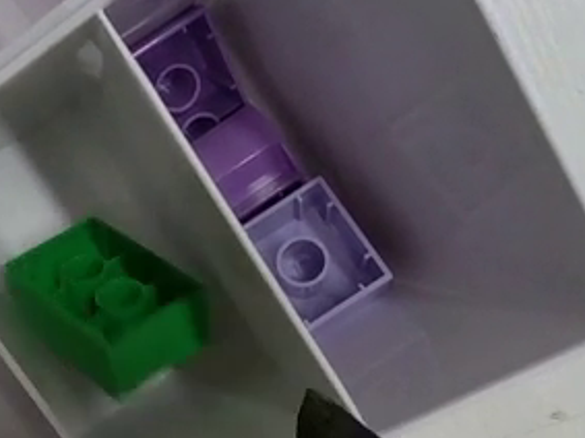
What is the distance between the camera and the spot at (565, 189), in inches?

5.6 in.

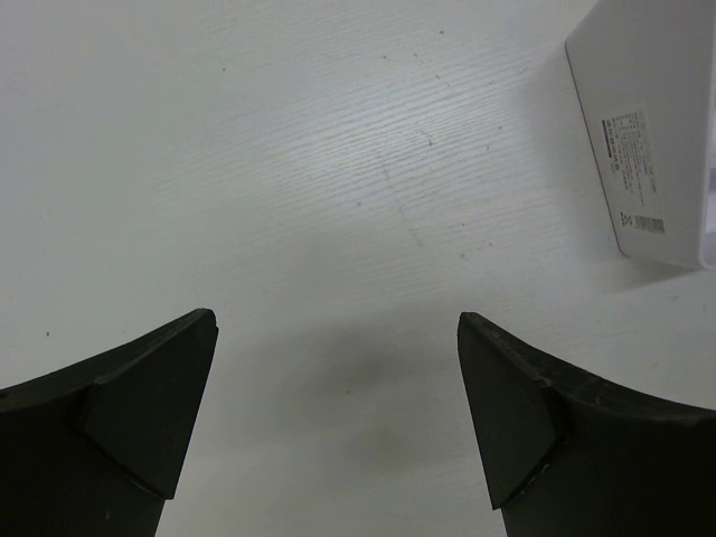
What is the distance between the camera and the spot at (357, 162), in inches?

11.0 in.

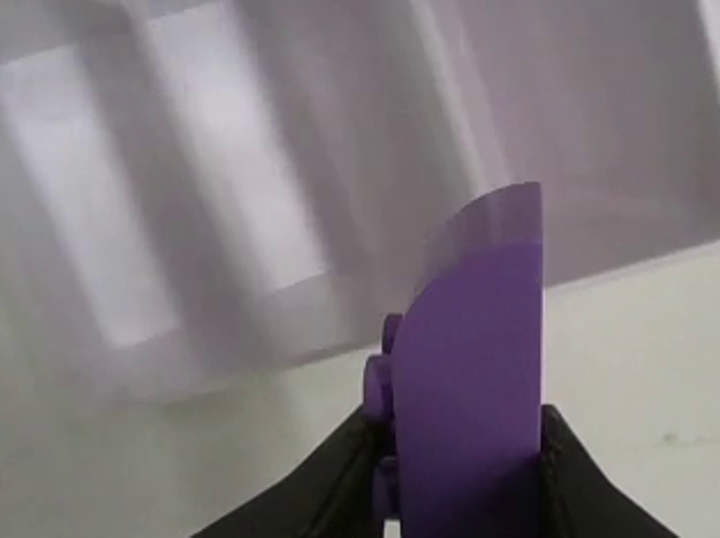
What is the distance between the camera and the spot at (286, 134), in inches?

11.3 in.

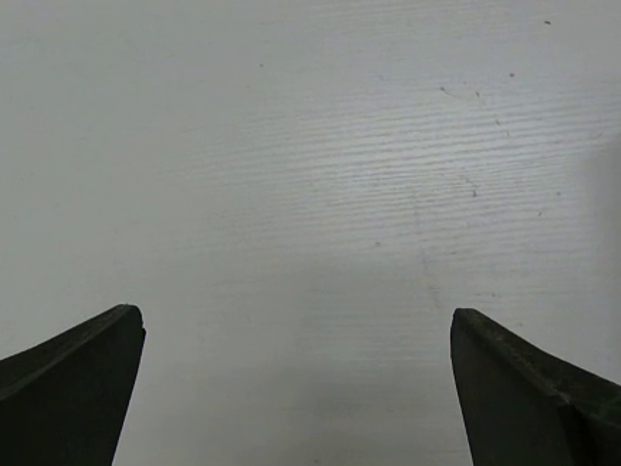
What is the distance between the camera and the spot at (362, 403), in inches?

12.0 in.

